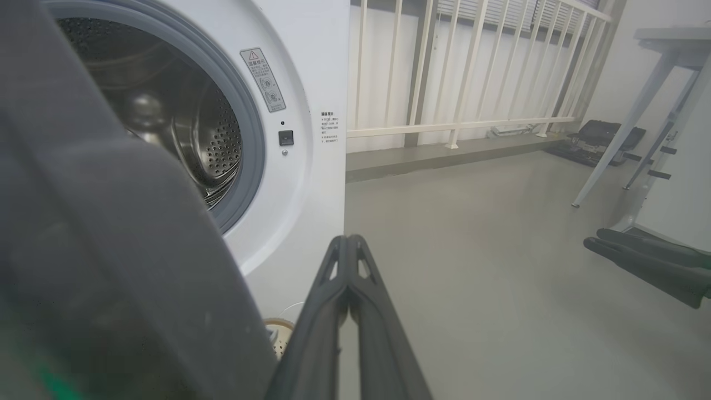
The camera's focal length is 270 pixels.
What's the camera-distance offset of the point at (544, 126) beyond the point at (458, 346)? I need it in centimetres.
Roughly 134.2 cm.

depth check: the point at (506, 194) beyond the point at (576, 303)? (Y/N)
Y.

Measure how far the point at (458, 346) and the point at (544, 126) are from each other. I need it in centimetres.
Roughly 193.5 cm.

For the point at (303, 204) and the point at (417, 328), which is farther from the camera?
The point at (417, 328).

how about the point at (594, 118), is it farther than 93 cm from the camera
(Y/N)
Y.

